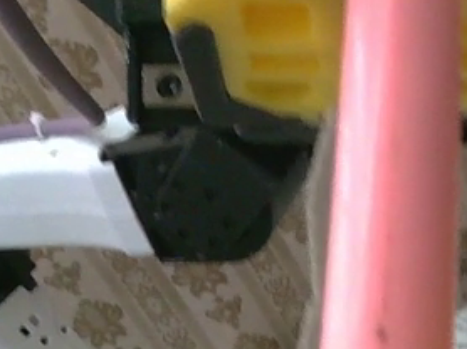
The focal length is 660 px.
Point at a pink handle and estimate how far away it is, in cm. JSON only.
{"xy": [380, 239], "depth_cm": 6.1}
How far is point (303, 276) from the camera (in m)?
0.78
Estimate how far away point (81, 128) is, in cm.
30.6
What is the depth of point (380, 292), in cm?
6.1
